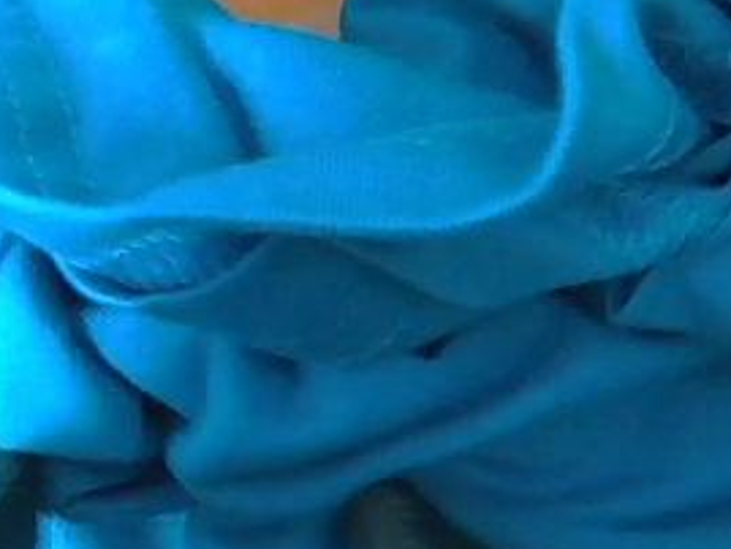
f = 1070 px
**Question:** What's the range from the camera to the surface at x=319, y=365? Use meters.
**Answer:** about 0.114 meters

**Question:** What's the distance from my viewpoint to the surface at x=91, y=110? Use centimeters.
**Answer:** about 11.1 centimeters

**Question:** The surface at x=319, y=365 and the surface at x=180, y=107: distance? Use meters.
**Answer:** about 0.031 meters

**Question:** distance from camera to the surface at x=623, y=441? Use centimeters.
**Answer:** about 12.3 centimeters

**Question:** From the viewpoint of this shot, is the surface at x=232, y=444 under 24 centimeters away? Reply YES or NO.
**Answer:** YES

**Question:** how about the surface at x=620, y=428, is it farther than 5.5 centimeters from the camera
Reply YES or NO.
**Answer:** YES

